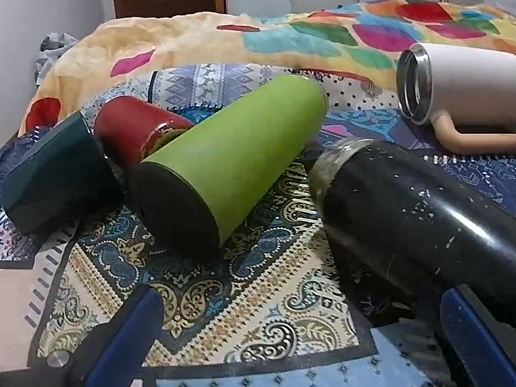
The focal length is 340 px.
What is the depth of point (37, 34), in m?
1.218
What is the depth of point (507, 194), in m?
0.231
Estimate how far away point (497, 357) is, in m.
0.068
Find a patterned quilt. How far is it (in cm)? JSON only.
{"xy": [358, 43], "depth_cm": 67.8}
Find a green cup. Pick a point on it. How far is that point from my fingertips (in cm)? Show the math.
Where the fingertips would meet: pixel (302, 279), depth ≈ 13.1 cm
Green cup: pixel (194, 191), depth ≈ 15.0 cm
Forward = object depth - fingertip depth = 15.0 - 13.1 = 1.9 cm
Right of the fingertips ≈ -5.0 cm
Down from the fingertips ≈ -3.5 cm
Distance = sqrt(forward^2 + right^2 + down^2) = sqrt(1.9^2 + (-5.0)^2 + (-3.5)^2) = 6.4 cm
